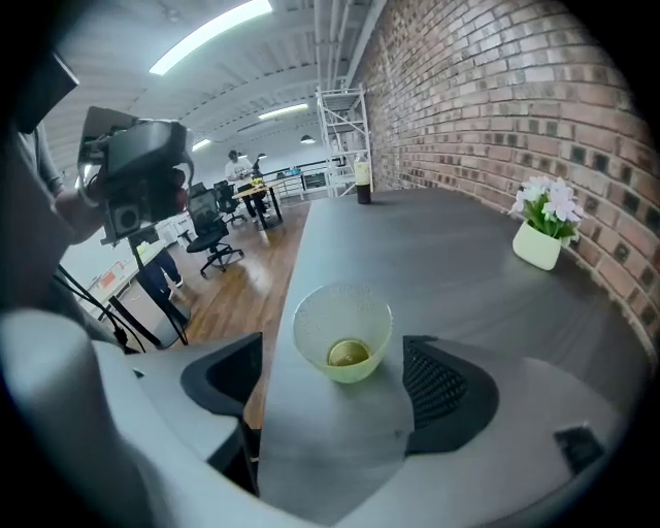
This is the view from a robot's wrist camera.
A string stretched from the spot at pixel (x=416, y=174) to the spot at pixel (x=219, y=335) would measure 208 cm.
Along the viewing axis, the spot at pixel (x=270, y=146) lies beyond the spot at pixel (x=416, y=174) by 286 cm.
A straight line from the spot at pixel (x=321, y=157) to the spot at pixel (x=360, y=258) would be 513 cm long.
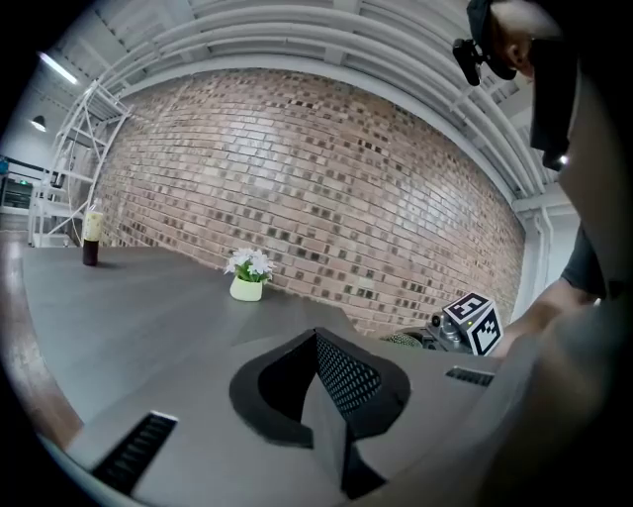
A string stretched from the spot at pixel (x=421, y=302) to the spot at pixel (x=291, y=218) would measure 104 cm.
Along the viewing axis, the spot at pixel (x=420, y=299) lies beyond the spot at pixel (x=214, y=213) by 14 cm.
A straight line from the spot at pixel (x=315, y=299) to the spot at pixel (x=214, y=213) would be 76 cm long.
